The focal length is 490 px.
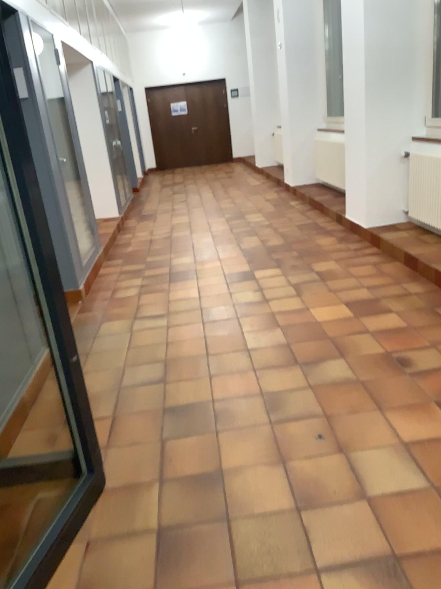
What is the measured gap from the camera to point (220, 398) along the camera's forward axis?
2471 millimetres

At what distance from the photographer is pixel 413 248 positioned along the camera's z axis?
4.22 metres

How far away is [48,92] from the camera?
387 centimetres

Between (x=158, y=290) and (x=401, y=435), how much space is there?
98.4 inches

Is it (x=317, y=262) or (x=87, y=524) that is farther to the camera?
(x=317, y=262)

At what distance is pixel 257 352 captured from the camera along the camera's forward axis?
290 cm

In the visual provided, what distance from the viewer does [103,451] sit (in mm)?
2148

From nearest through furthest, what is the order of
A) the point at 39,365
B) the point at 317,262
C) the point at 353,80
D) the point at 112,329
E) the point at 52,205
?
the point at 39,365 → the point at 112,329 → the point at 52,205 → the point at 317,262 → the point at 353,80

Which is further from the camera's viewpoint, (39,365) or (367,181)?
(367,181)

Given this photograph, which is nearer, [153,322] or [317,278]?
[153,322]

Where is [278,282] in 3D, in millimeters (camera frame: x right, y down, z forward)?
(469, -40, 3955)

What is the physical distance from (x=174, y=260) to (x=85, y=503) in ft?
10.5

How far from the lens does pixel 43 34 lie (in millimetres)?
3832

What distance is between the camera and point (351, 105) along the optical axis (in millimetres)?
4855

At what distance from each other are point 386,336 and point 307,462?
1234 mm

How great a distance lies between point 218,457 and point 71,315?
7.02 ft

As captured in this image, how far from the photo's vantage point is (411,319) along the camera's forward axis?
310 centimetres

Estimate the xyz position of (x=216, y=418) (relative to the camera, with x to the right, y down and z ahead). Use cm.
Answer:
(-2, 61, 231)

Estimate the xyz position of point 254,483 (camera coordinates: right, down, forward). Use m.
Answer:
(0.14, 0.74, 1.88)

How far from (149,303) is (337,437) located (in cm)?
213

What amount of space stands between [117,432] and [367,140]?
3621 mm

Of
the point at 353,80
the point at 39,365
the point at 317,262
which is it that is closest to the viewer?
the point at 39,365

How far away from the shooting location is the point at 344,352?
110 inches
